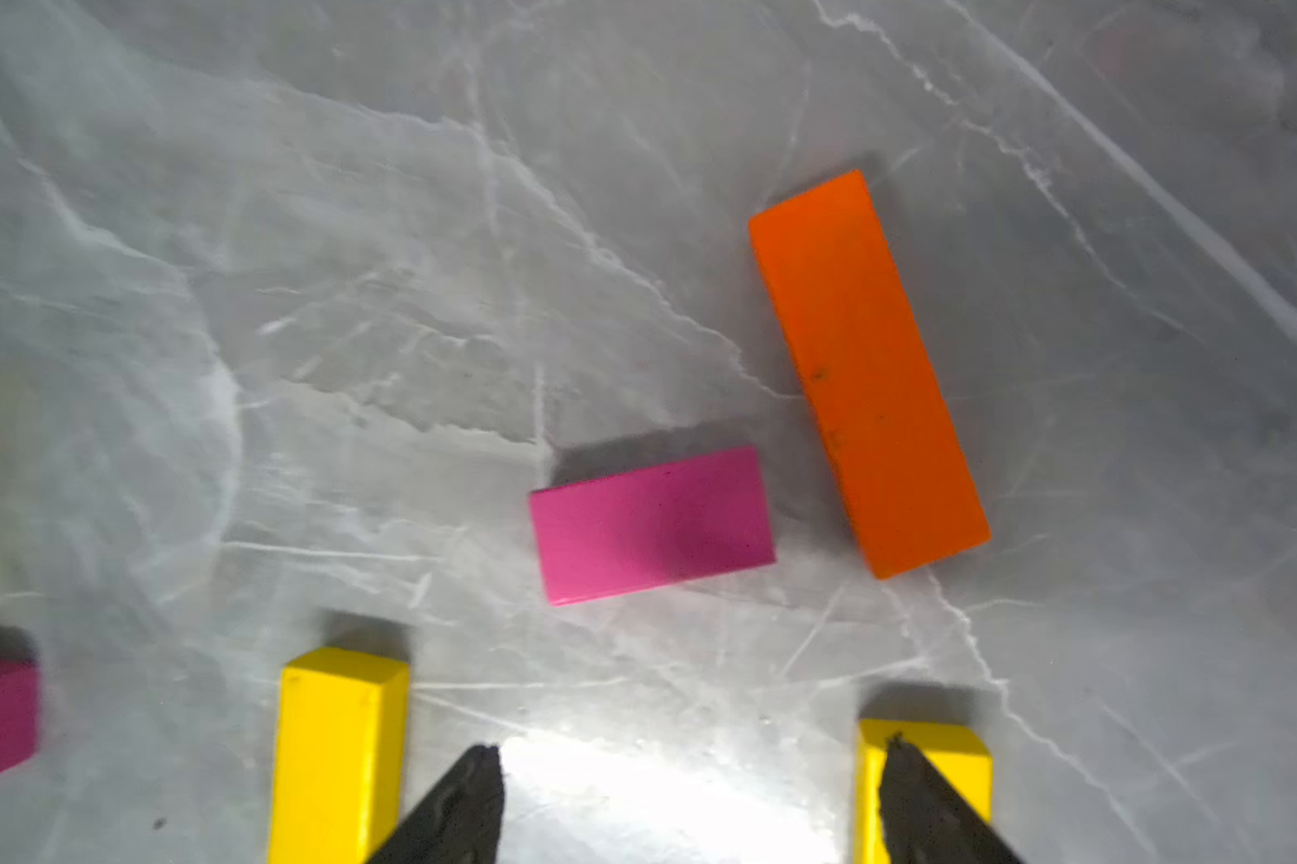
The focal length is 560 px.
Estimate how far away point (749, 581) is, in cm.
15.4
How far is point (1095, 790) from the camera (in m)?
0.145
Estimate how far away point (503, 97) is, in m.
0.158
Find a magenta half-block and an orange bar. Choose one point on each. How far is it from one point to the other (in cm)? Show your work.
Magenta half-block: at (650, 527), depth ≈ 14.2 cm
Orange bar: at (869, 372), depth ≈ 13.5 cm
Offset in the image plane ≈ 6.4 cm
Depth offset = 14.2 - 13.5 = 0.7 cm
Straight-line distance = √(offset in the image plane² + depth offset²) = √(6.4² + 0.7²) = 6.4 cm
